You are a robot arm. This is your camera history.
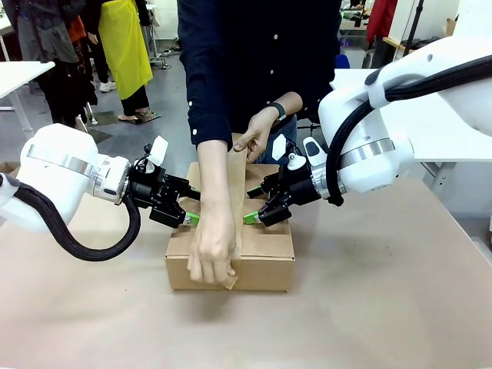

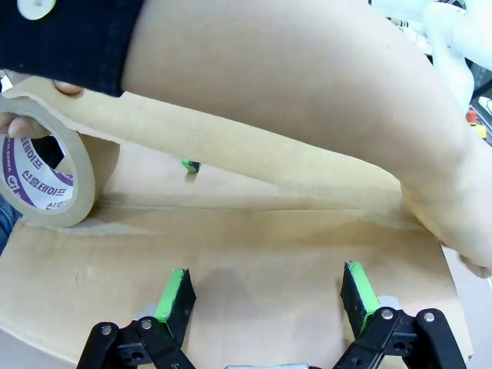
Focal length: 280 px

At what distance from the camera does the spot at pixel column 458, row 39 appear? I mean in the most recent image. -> That's 40.1 cm.
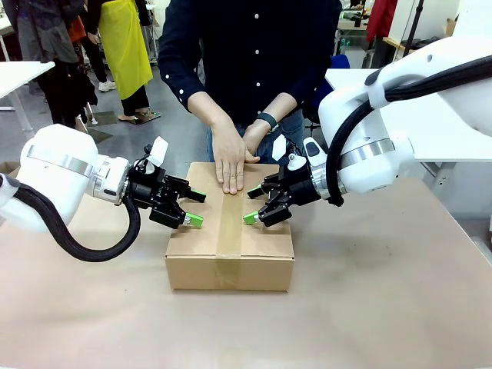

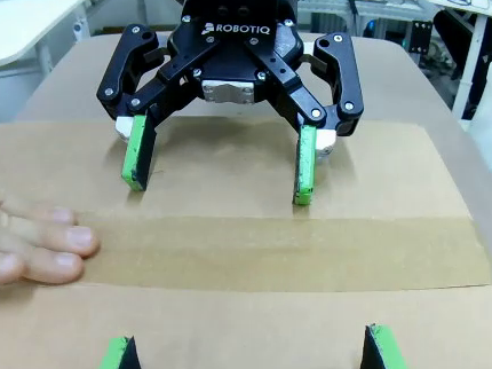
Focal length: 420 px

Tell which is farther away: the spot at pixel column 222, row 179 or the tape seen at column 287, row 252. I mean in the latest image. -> The spot at pixel column 222, row 179 is further.
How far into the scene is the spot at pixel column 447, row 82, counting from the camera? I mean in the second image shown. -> Roughly 48.2 cm.
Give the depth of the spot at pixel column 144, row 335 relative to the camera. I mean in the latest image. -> The depth is 16.0 cm.
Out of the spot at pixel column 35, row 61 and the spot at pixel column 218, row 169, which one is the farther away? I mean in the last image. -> Probably the spot at pixel column 35, row 61.
